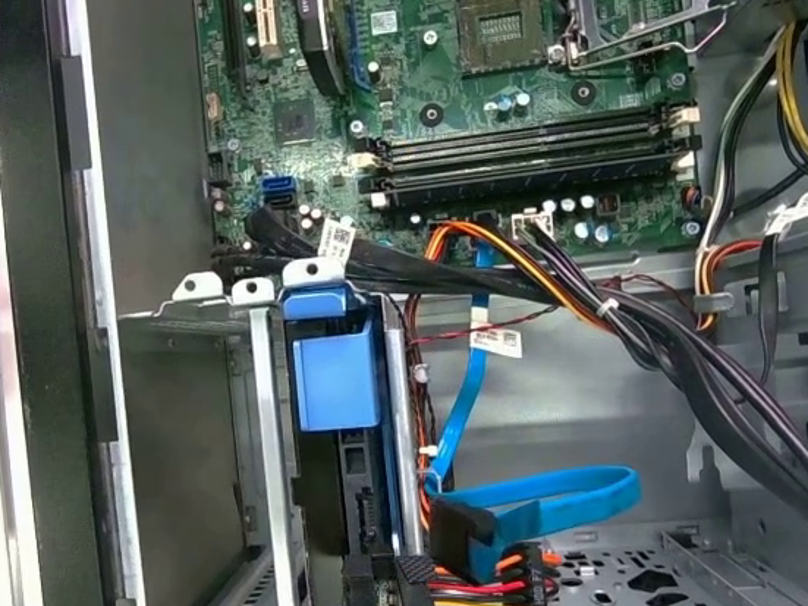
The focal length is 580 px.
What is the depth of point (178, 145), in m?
0.272
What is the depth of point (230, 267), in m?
0.291
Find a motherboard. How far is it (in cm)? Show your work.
Location: (395, 118)
Opposite edges: (207, 127), (692, 127)
Apparent size = 692 − 207 = 485 px
Real size ≈ 24.4 cm
Depth = focal length × real size ÷ apparent size = 580 × 24.4 ÷ 485 = 29.2 cm
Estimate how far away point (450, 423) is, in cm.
24.9
